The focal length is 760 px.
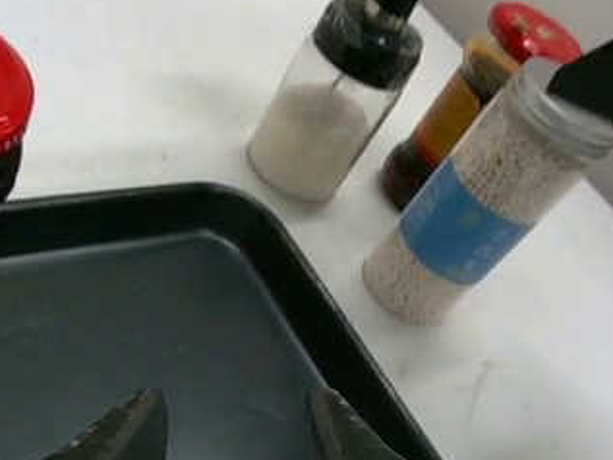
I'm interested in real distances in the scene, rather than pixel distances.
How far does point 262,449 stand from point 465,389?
5.68 inches

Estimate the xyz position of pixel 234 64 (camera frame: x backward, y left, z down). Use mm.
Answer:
(-548, 51, -115)

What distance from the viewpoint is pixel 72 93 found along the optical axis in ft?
1.459

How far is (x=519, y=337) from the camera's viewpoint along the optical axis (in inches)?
19.10

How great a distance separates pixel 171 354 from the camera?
34.5 centimetres

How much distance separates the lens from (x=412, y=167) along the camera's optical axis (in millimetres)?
501

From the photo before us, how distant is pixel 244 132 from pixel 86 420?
0.810 feet

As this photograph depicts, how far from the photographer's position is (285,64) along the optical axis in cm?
58.1

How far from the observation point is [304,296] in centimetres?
39.2

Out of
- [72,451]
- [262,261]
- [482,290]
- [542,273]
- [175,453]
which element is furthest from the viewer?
[542,273]

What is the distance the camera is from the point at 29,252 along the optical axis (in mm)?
346

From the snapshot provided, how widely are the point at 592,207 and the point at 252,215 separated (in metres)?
0.370

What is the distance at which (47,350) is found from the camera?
0.316 m

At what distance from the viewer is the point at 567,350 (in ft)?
1.640

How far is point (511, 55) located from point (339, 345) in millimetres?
193

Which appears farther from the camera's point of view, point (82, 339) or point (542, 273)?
point (542, 273)

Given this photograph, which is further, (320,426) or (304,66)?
(304,66)

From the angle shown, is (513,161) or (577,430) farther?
(577,430)

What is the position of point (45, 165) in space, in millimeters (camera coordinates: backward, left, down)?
(-393, 137, -34)

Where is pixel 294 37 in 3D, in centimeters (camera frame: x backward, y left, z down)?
(-61.8, 1.0, -15.0)

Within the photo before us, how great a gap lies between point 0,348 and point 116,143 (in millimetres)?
161

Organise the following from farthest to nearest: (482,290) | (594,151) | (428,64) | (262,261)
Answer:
1. (428,64)
2. (482,290)
3. (262,261)
4. (594,151)

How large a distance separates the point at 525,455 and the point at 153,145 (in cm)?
27.4
